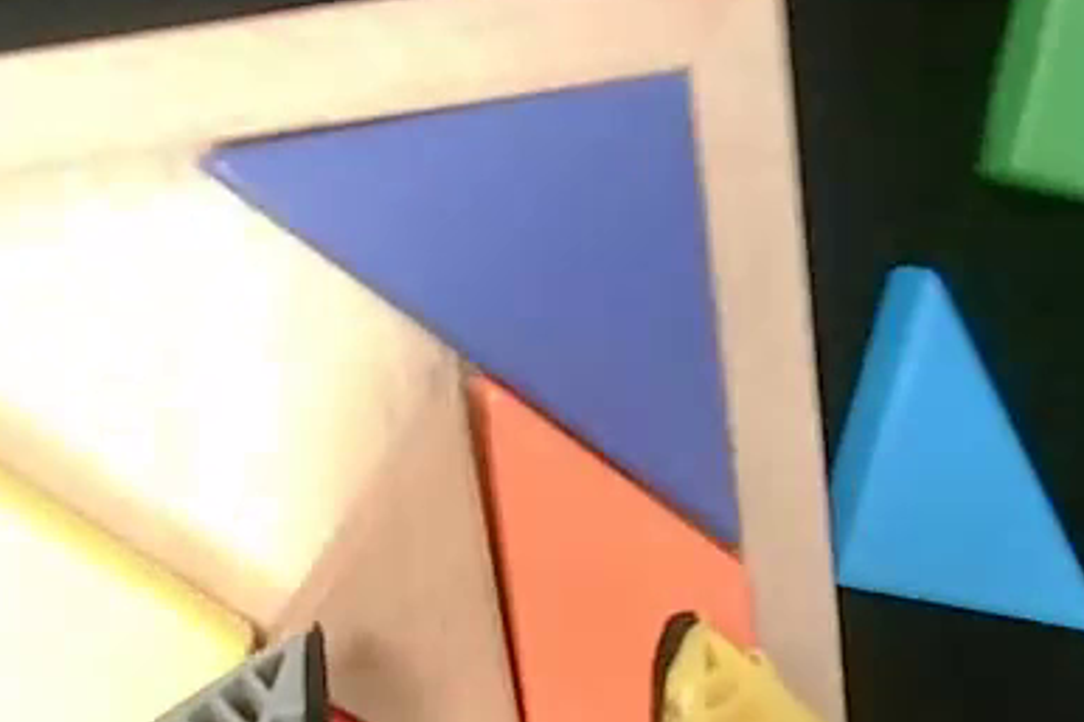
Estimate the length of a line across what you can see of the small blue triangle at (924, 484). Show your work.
True size: about 2.2 cm
Edges: (834, 528), (1021, 439)
Apparent size = sqrt((1021 - 834)^2 + (528 - 439)^2) = 207 px
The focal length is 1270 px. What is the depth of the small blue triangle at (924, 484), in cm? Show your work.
Depth = focal length * true size / apparent size = 1270 * 2.2 / 207 = 13.5 cm
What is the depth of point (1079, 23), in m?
0.127
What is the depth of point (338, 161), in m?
0.127
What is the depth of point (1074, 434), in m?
0.145
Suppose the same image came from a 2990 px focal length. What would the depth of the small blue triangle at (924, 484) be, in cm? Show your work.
Depth = focal length * true size / apparent size = 2990 * 2.2 / 207 = 31.8 cm
